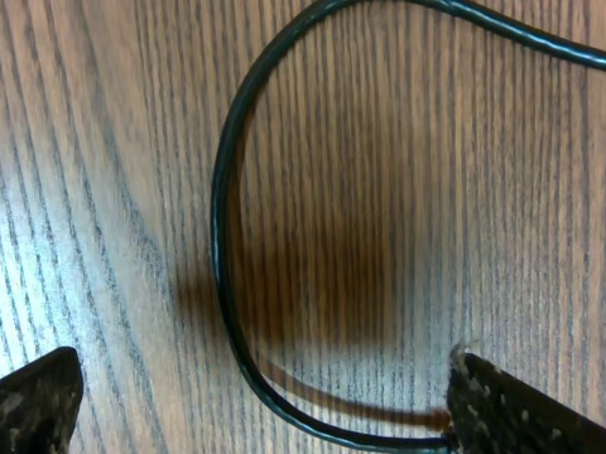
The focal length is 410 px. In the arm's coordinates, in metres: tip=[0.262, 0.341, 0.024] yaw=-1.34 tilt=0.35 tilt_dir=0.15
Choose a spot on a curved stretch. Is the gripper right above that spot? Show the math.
Curved stretch: pixel (564, 49)
Going straight down, the gripper lands at: (264, 325)
Offset right in the picture ~ 0.084 m
Offset up in the picture ~ 0.082 m
Picture right, in the arm's axes = (cos(yaw), sin(yaw)) = (cos(-1.34), sin(-1.34)) = (0.229, -0.973)
Picture up, in the arm's axes = (-sin(yaw), cos(yaw)) = (0.973, 0.229)
Move = offset right * picture right + offset up * picture up = 0.084 * (0.229, -0.973) + 0.082 * (0.973, 0.229) = (0.099, -0.063) m
Target = tip + move = (0.262, 0.341) + (0.099, -0.063) = (0.361, 0.278) m
Length of the move = sqrt(0.099**2 + (-0.063)**2) = 0.117 m
Lined up (within 0.02 m)? 0.117 >= 0.02, so no
